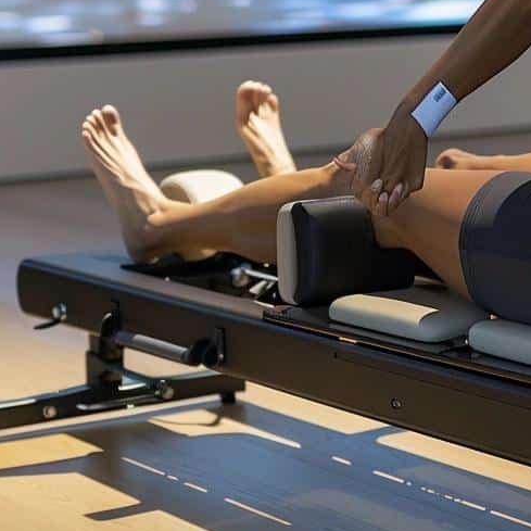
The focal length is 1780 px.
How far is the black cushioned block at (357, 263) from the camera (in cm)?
234.6
